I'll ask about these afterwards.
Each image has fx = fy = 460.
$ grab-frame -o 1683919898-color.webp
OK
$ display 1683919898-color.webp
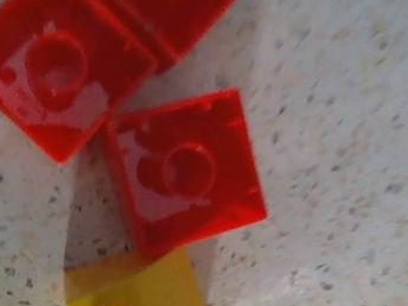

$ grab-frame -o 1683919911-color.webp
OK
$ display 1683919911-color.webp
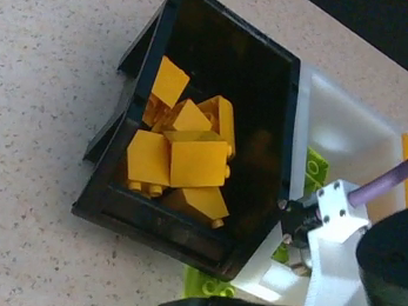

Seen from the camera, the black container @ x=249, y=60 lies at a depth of 37.6cm.
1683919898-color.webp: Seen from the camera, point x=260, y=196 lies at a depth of 10.9cm.
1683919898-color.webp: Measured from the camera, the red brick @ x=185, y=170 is 10.6cm away.
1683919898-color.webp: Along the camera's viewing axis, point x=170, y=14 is 10.5cm out.
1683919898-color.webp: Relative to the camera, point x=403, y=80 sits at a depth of 15.1cm.
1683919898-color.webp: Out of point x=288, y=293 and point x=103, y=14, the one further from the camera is point x=288, y=293.
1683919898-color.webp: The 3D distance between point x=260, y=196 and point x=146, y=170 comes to 2.8cm.
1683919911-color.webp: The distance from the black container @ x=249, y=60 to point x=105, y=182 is 17.1cm.
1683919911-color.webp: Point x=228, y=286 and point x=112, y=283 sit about 8.1cm from each other.
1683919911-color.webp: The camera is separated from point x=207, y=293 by 30.1cm.
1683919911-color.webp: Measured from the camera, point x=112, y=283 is 28.9cm away.
